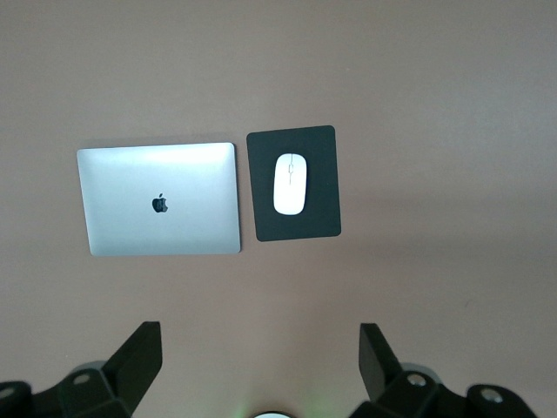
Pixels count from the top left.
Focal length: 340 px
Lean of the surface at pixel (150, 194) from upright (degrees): 90
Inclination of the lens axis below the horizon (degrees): 80
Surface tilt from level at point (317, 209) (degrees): 0
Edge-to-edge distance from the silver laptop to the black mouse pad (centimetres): 2.4
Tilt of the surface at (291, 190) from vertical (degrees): 89
